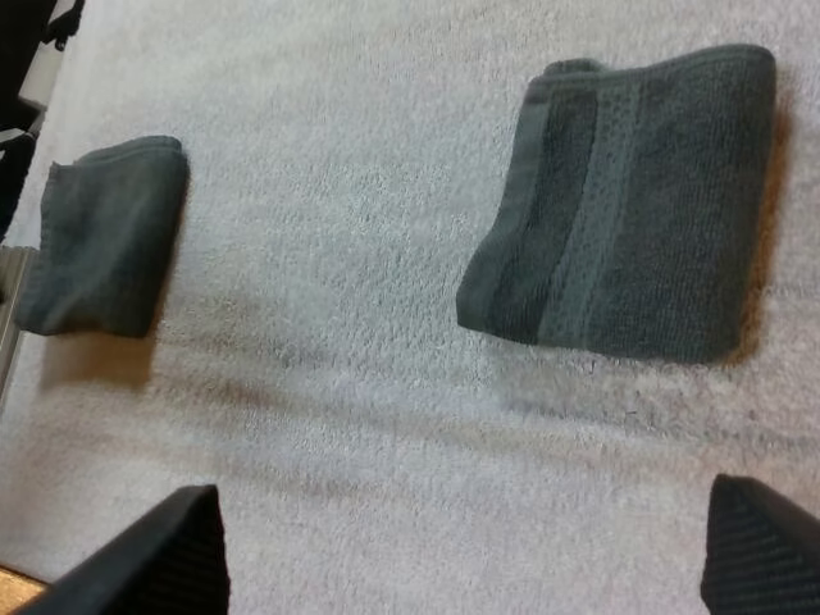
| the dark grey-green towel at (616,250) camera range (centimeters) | 37.5 |
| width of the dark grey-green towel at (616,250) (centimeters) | 13.1 |
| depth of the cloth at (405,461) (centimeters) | 41.9 |
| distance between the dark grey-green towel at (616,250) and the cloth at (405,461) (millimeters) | 156 |
